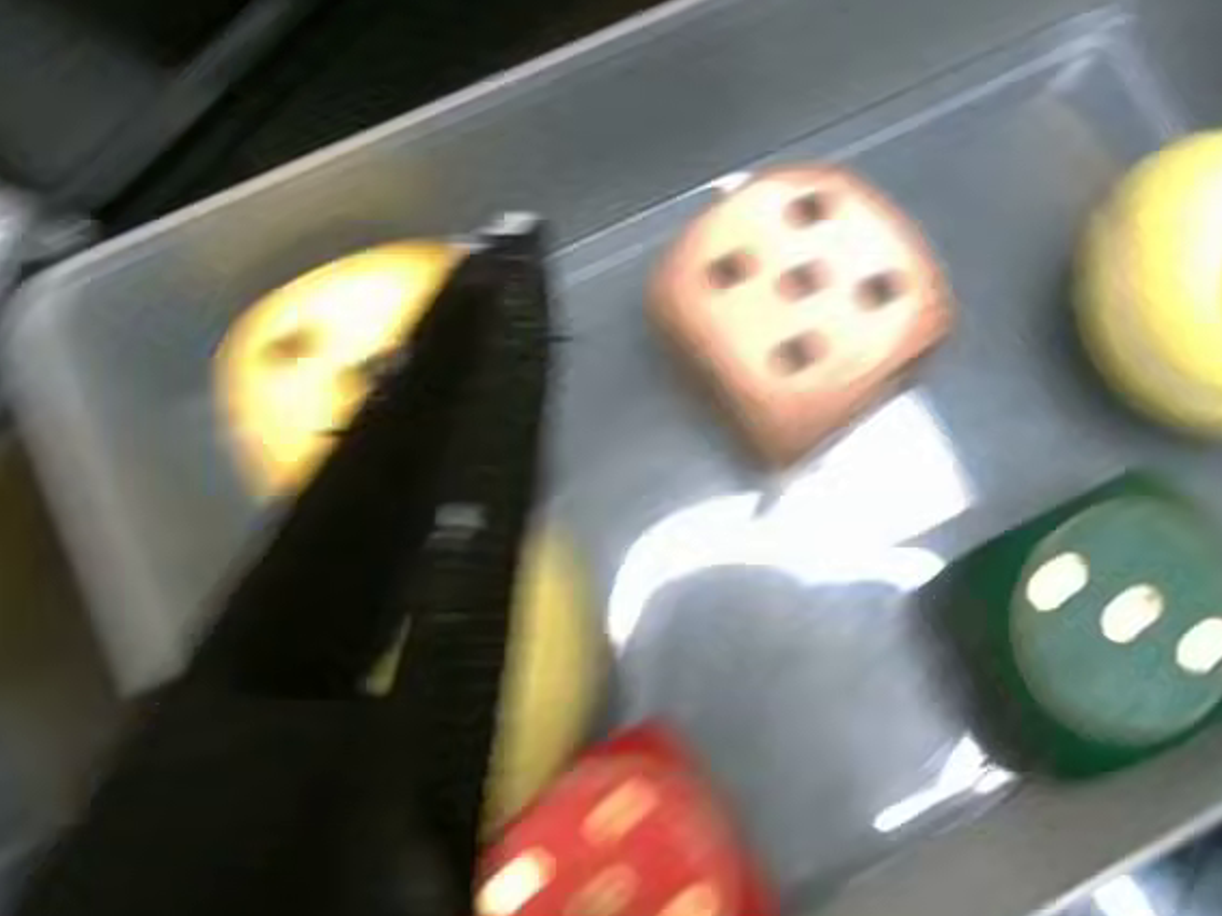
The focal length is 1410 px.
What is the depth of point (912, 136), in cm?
34.3
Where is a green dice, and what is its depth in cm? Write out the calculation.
Pixel: (1100, 604)
Edges: (1050, 511), (1159, 748)
Apparent size = √((1159 − 1050)² + (748 − 511)²) = 261 px
Physical size ≈ 4.7 cm
Distance = focal length × physical size ÷ apparent size = 1410 × 4.7 ÷ 261 = 25.4 cm
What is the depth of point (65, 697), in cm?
30.2
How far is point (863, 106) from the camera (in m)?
0.338
